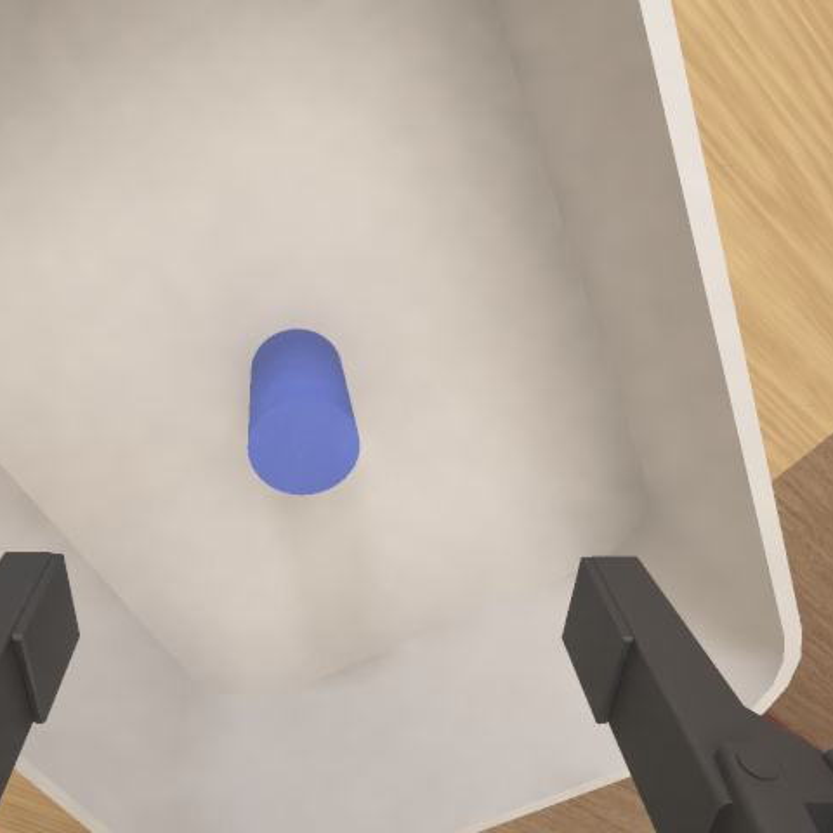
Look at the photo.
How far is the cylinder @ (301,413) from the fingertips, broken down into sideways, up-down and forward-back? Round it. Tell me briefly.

The move is 0.01 m left, 0.00 m up and 0.06 m forward.

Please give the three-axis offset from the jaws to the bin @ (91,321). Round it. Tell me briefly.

The bin @ (91,321) is 0.07 m left, 0.01 m up and 0.11 m forward.

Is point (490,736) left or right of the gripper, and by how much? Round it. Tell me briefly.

It's 0.06 m right.

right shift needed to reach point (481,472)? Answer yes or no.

Yes

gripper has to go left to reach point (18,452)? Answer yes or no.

Yes

